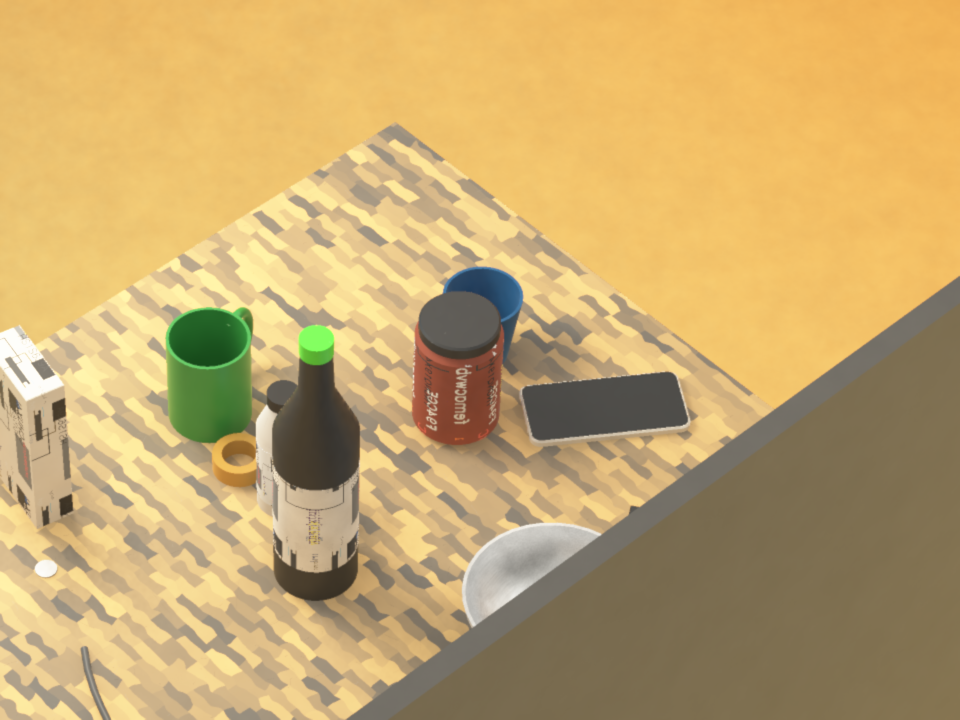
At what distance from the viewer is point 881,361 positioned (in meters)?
2.78

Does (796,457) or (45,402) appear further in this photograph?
(45,402)

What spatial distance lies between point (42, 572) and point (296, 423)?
31.2cm

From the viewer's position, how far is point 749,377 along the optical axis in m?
4.65

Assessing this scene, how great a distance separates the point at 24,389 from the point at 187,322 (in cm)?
22.6

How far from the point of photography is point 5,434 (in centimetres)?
325.2

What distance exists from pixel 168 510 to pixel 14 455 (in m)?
0.15

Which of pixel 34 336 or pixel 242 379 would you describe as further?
pixel 34 336

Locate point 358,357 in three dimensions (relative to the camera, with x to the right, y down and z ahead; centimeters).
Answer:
(-11.5, -0.2, 344.1)

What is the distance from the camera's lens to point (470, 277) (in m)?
3.42

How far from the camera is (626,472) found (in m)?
3.35

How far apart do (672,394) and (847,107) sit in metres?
1.67

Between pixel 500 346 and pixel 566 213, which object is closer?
pixel 500 346

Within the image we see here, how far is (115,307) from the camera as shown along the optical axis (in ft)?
11.40

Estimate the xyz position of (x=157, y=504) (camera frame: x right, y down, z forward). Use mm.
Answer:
(-294, 132, 3307)

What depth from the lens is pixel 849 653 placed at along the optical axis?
10.079 feet

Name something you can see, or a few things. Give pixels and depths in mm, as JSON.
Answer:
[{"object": "jar", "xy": [457, 368], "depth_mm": 3285}]

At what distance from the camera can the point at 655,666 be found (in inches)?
110.31
